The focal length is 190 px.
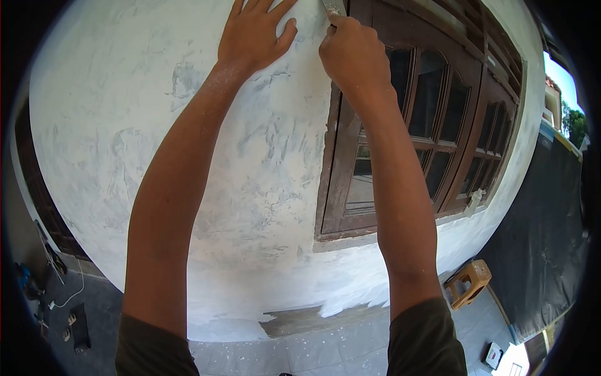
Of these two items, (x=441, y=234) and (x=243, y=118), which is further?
(x=441, y=234)

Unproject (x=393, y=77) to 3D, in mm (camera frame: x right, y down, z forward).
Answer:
(218, -268, 351)

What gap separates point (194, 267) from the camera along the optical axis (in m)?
0.47

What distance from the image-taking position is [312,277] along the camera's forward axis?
612 millimetres

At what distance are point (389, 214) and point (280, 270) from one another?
42.9 centimetres

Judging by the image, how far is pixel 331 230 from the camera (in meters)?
0.53

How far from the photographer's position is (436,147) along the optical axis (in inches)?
17.17

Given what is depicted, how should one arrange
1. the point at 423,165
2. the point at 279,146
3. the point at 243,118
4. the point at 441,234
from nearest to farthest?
the point at 243,118
the point at 279,146
the point at 423,165
the point at 441,234

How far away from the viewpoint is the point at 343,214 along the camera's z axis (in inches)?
19.95

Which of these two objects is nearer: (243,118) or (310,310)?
(243,118)

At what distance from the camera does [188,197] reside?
0.18m

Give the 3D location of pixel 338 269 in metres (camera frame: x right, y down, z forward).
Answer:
(0.131, 0.263, 0.614)

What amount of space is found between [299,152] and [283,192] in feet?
0.29

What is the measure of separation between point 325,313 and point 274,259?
2.224 ft

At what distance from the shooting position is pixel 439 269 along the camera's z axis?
106.1 cm

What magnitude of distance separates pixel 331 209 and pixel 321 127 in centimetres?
23.0

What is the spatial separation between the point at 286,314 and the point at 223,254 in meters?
0.61

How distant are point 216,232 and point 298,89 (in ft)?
1.15

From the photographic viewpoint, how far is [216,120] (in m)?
0.20

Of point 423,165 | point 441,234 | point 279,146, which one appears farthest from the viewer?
point 441,234

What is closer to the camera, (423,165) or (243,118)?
(243,118)

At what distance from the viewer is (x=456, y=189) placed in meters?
0.58

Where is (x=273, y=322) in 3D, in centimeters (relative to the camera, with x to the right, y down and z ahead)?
(-14.8, 71.6, 88.0)
